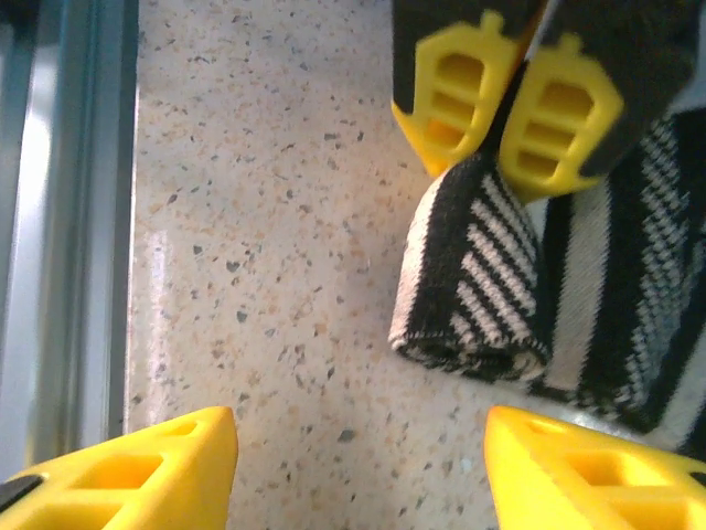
Q: If the black-and-white striped sock located at column 475, row 276 were pushed straight toward the metal rail located at column 56, row 221, which way would it move from the camera's view, left or right?
[A] right
[B] left
A: B
Q: Which of the metal rail located at column 56, row 221 or the black-and-white striped sock located at column 475, row 276 would a right-to-left scan of the image pass over second?
[A] the black-and-white striped sock
[B] the metal rail
A: B
